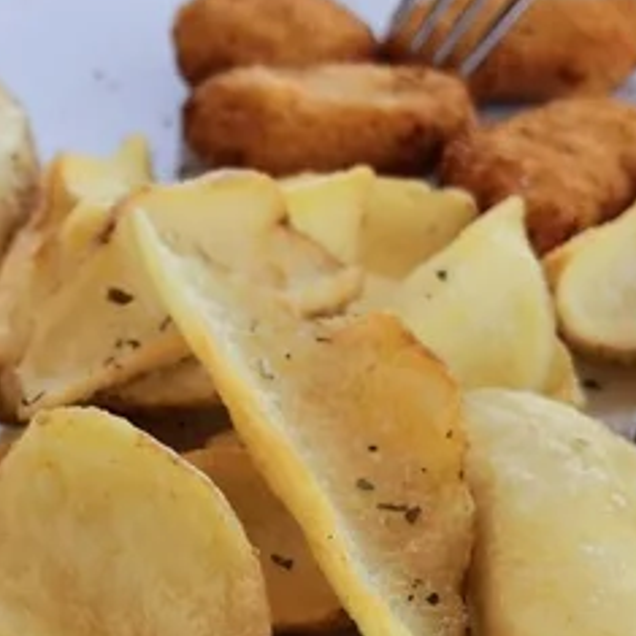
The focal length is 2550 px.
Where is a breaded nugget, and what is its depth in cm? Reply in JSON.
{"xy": [326, 117], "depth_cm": 45.3}
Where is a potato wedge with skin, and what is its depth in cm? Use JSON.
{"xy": [347, 464], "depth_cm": 32.7}
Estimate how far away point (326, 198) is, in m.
0.393
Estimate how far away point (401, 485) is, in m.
0.325
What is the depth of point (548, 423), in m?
0.338
